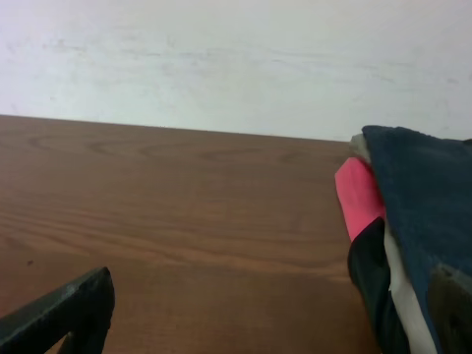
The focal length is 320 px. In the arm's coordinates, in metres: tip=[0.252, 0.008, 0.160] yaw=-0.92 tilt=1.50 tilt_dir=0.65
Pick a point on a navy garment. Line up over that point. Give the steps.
Navy garment: pixel (467, 226)
Spot straight below the gripper: below the picture
Offset right in the picture ~ 0.211 m
Offset up in the picture ~ 0.205 m
Picture right, in the arm's axes = (cos(yaw), sin(yaw)) = (cos(-0.92), sin(-0.92)) = (0.606, -0.796)
Picture up, in the arm's axes = (-sin(yaw), cos(yaw)) = (0.796, 0.606)
Move = offset right * picture right + offset up * picture up = 0.211 * (0.606, -0.796) + 0.205 * (0.796, 0.606) = (0.291, -0.044) m
Goal = tip + move = (0.252, 0.008) + (0.291, -0.044) = (0.543, -0.036) m
Length of the move = sqrt(0.291**2 + (-0.044)**2) = 0.294 m
Lined up already (within 0.02 m)? 0.294 >= 0.02, so no
